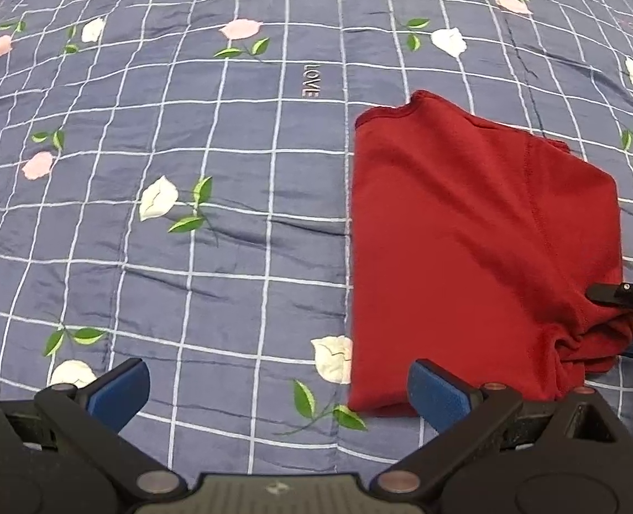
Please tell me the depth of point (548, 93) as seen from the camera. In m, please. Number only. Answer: 0.399
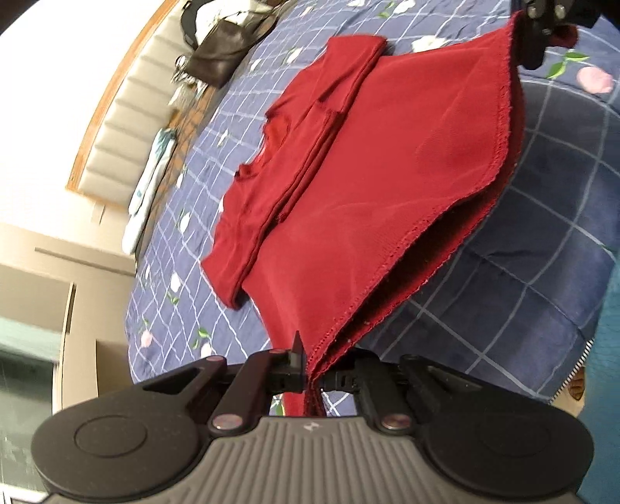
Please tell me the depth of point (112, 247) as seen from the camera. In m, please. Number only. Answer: 1.919
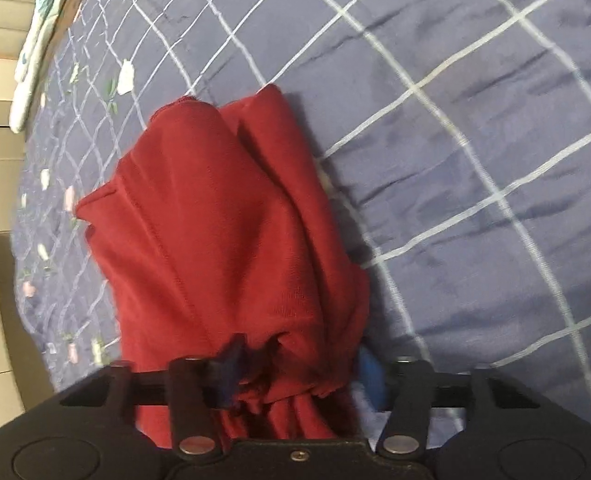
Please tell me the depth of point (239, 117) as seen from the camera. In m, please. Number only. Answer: 0.179
